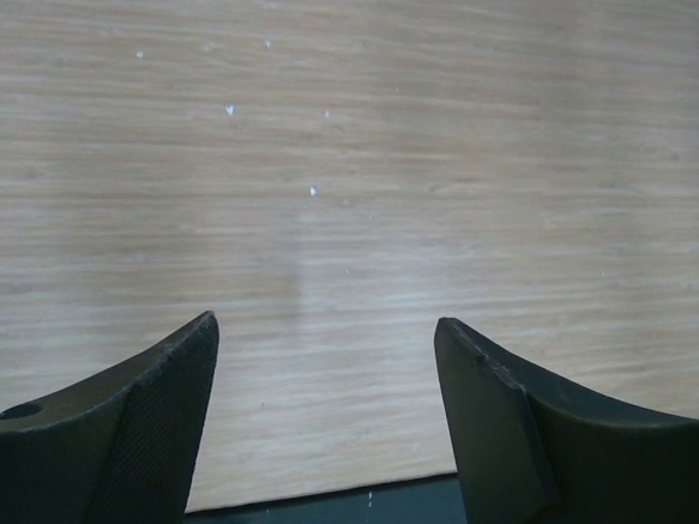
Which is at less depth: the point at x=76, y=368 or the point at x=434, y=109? the point at x=76, y=368
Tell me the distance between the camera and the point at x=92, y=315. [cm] 28.9cm
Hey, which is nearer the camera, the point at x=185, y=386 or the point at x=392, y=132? the point at x=185, y=386
